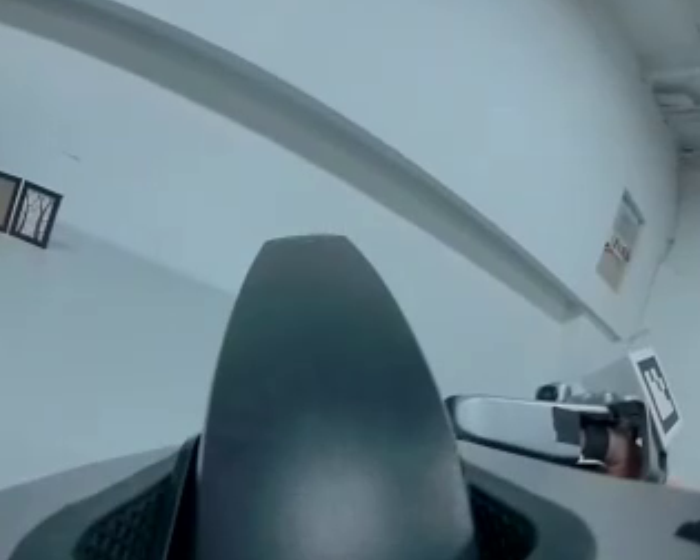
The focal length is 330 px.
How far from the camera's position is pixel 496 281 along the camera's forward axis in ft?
5.27

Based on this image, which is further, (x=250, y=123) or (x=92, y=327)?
(x=250, y=123)

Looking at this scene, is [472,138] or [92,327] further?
[472,138]

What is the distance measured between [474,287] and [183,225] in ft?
4.19

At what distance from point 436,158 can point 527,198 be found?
1.691 feet

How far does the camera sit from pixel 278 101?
104.1 cm

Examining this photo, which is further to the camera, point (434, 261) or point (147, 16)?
point (434, 261)

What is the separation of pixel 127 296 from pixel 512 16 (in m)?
1.73

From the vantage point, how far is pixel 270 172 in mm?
1093

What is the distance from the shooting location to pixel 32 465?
20.9 centimetres

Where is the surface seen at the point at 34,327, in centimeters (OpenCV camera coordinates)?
(-48.7, 7.2, 38.6)

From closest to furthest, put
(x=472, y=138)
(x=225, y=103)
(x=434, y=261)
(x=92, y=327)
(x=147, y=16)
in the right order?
1. (x=92, y=327)
2. (x=147, y=16)
3. (x=225, y=103)
4. (x=472, y=138)
5. (x=434, y=261)

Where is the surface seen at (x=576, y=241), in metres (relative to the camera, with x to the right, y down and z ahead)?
(1.169, -0.204, 1.582)

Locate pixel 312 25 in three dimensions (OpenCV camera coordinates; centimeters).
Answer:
(-9.8, -78.7, 89.1)

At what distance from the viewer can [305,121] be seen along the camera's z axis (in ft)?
3.58

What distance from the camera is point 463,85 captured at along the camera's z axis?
3.716ft

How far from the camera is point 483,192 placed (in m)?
1.26

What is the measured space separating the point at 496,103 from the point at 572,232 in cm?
77.5

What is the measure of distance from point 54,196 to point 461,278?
1.52 meters

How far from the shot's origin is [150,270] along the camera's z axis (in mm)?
928

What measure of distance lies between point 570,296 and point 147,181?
2.09 m

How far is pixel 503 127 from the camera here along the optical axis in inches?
48.85

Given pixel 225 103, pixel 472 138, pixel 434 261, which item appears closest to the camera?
pixel 225 103
